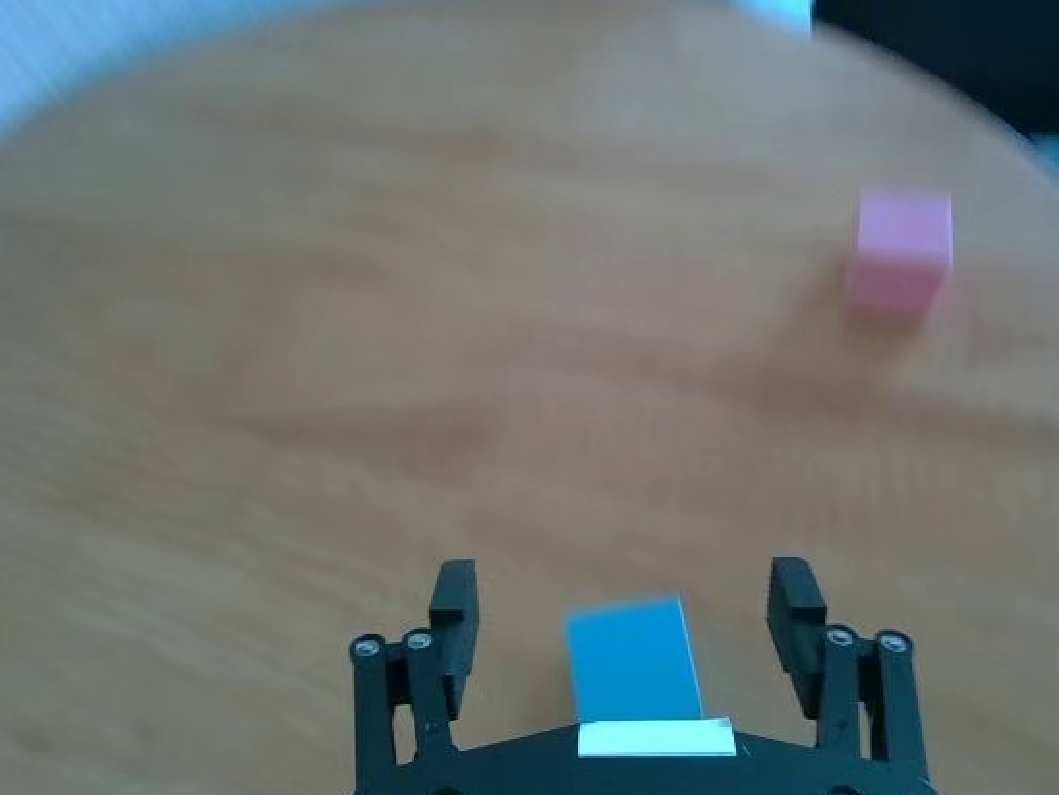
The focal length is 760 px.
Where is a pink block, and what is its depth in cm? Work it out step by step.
Location: (899, 254)
Endpoints: (891, 324), (913, 192)
Span in the image = sqrt((913 - 891)**2 + (324 - 192)**2) = 134 px
Physical span ~ 4.6 cm
Depth = focal length * physical span / span in the image = 760 * 4.6 / 134 = 26.1 cm
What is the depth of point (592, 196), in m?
0.323
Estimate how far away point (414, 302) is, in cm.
30.1
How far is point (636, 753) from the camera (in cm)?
10.2
